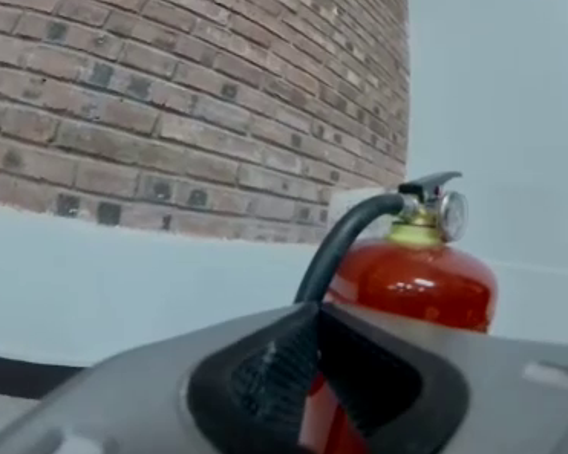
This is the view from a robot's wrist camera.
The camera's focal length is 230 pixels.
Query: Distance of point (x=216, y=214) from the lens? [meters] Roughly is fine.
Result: 0.47 m.
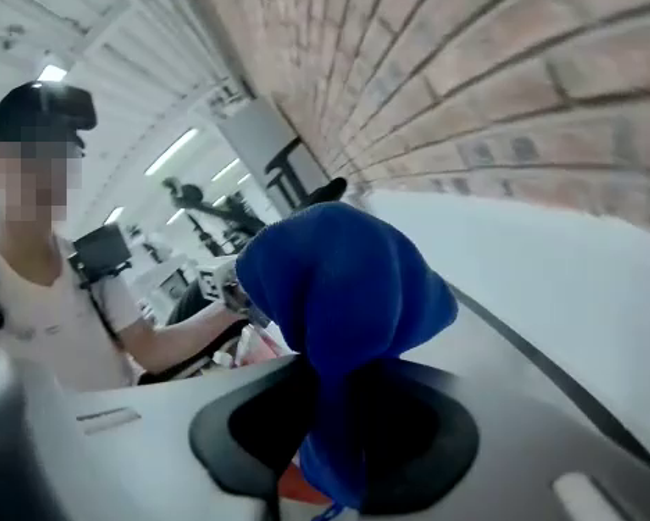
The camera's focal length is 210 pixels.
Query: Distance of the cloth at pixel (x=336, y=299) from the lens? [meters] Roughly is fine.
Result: 0.09 m.
